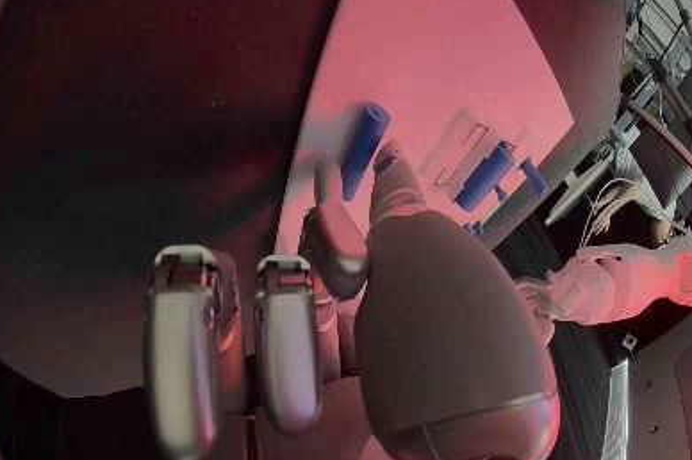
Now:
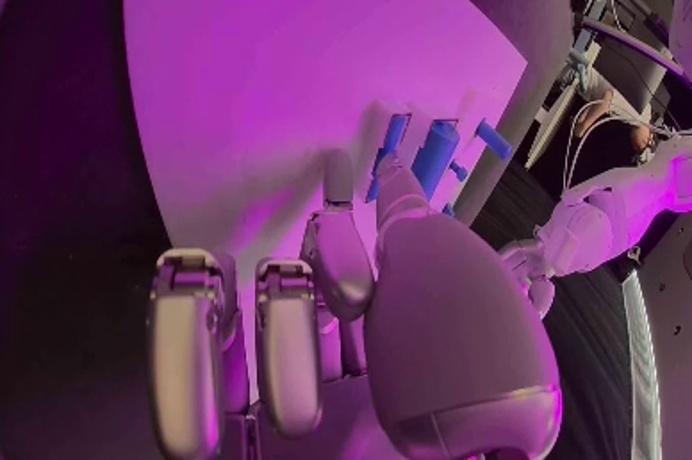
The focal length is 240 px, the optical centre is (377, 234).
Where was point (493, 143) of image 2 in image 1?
[532, 179]
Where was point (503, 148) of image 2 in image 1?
[541, 187]
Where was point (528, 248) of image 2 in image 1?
[538, 286]
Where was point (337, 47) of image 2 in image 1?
[459, 56]
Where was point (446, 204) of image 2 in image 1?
[478, 220]
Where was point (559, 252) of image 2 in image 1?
[565, 296]
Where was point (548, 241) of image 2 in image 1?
[557, 285]
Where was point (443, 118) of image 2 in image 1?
[506, 141]
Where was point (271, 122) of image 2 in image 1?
[403, 87]
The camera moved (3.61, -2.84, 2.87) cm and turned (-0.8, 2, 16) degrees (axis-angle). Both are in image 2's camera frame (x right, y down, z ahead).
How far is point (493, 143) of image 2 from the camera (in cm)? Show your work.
Same point in image 1: (532, 179)
Lens distortion: too large to triangulate
Estimated depth ≈ 23.9 cm
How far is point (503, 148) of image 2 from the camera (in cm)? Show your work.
Same point in image 1: (541, 187)
Lens distortion: too large to triangulate
Estimated depth ≈ 23.2 cm
